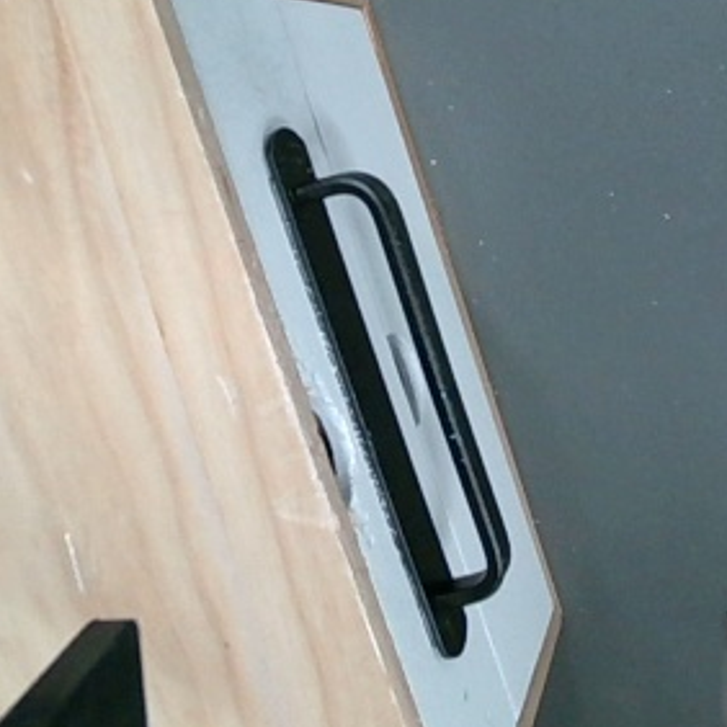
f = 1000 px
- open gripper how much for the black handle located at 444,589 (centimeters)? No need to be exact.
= 4
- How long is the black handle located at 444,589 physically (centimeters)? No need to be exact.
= 16
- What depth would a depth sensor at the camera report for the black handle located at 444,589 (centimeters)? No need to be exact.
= 37
